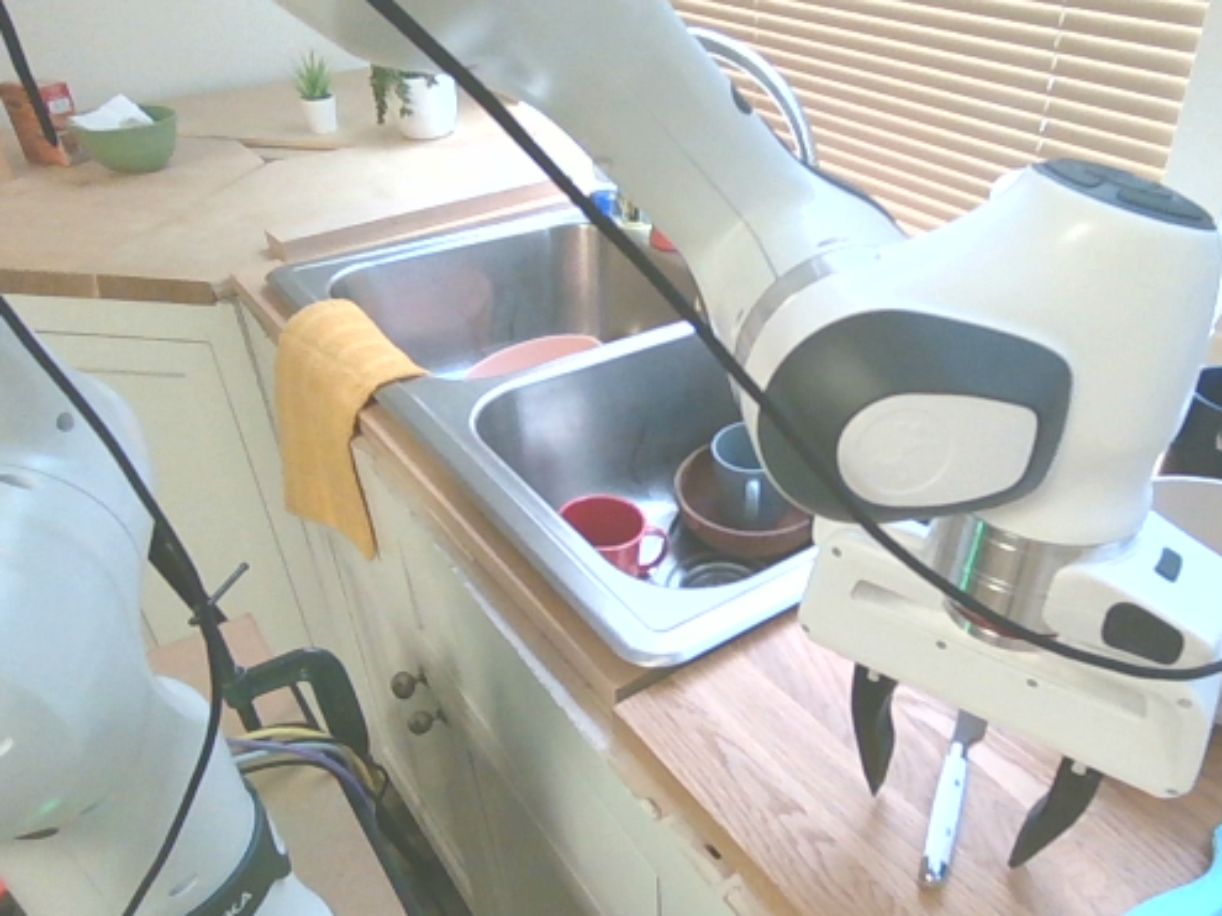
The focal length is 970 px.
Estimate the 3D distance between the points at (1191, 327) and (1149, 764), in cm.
19.8
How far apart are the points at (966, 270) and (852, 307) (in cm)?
4.1
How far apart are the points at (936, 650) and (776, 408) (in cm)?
18.7
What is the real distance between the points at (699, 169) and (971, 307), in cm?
13.2
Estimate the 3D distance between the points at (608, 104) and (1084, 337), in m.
0.194
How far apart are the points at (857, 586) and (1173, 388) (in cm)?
18.0
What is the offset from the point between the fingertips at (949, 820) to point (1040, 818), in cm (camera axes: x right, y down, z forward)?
3.2, -1.8, -5.3
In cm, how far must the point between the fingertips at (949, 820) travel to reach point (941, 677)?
11.4
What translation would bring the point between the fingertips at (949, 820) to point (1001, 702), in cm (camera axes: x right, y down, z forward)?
0.5, -8.1, -8.0
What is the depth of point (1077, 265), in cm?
32.4
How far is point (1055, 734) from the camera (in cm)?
44.8
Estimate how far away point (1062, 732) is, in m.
0.445
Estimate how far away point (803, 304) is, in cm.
33.8
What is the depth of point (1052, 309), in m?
0.329
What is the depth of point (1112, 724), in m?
0.428
